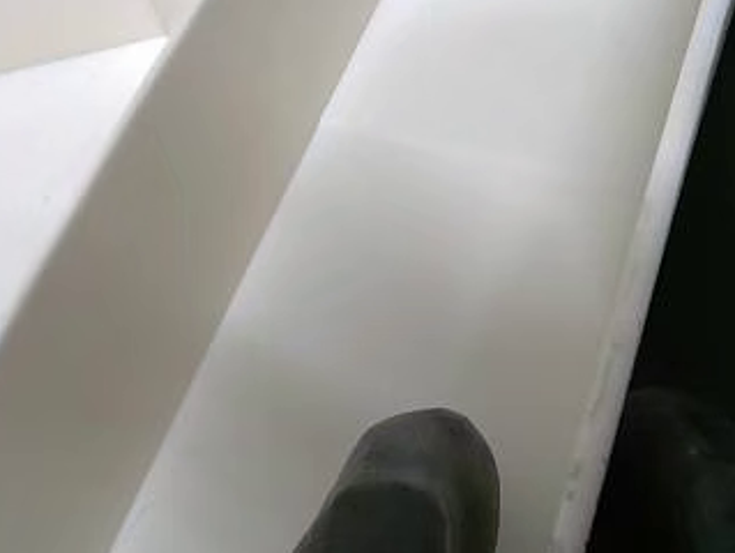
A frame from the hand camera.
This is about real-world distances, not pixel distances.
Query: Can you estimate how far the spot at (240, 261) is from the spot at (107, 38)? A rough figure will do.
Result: 65 mm.
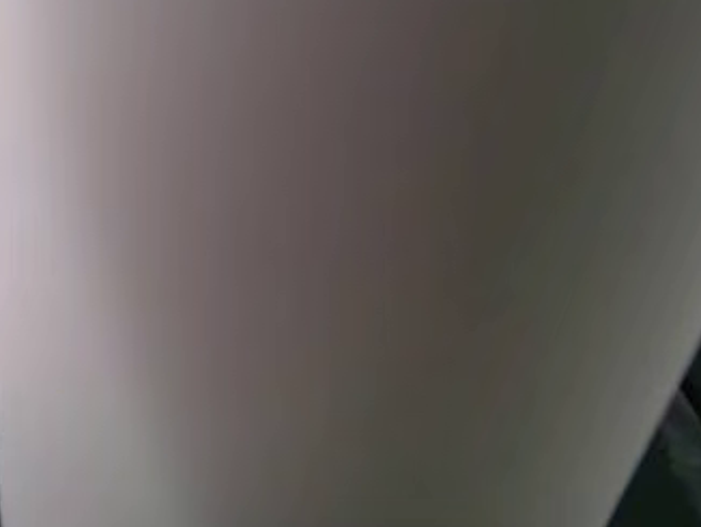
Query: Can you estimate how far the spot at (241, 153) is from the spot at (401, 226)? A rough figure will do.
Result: 11 mm.
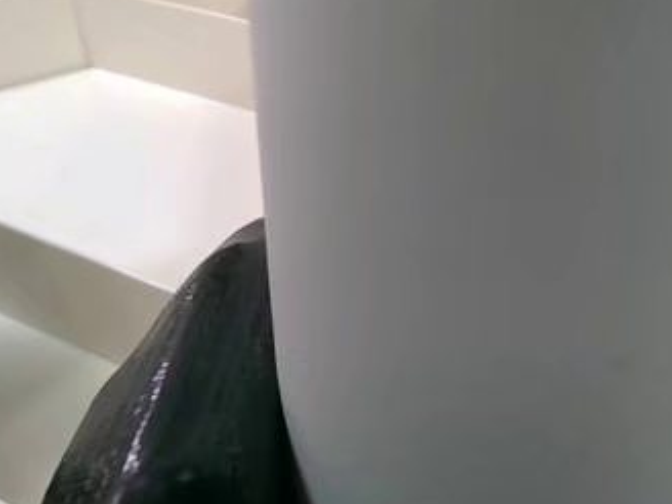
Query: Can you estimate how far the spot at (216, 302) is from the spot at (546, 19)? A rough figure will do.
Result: 34 mm.
